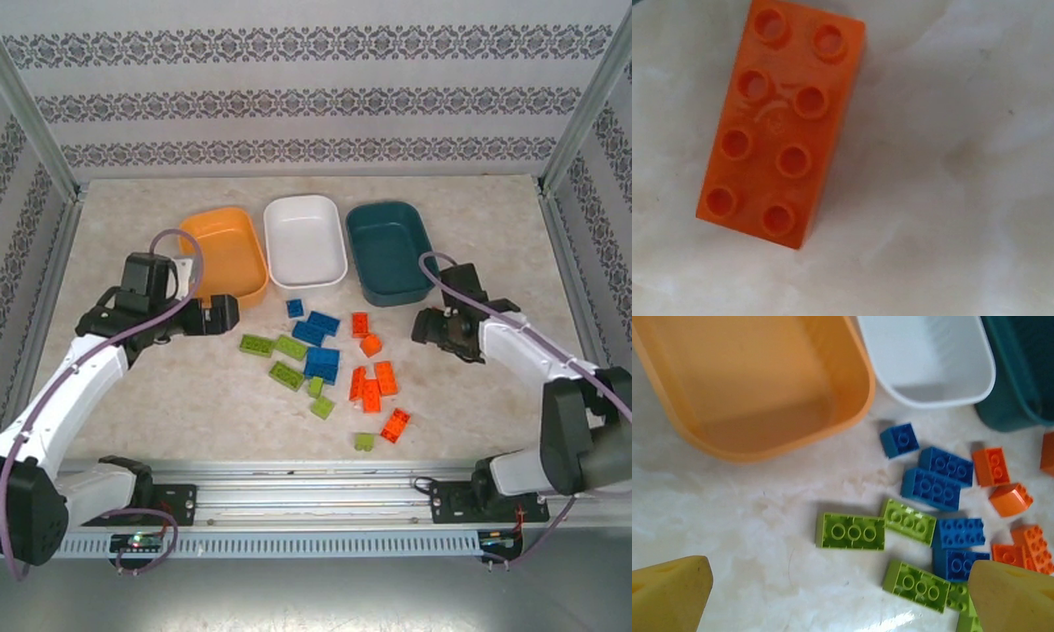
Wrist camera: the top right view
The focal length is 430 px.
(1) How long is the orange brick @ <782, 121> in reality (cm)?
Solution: 6.1 cm
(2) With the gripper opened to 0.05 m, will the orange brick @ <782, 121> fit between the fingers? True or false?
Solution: true
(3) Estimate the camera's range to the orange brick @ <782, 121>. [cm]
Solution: 11.0 cm
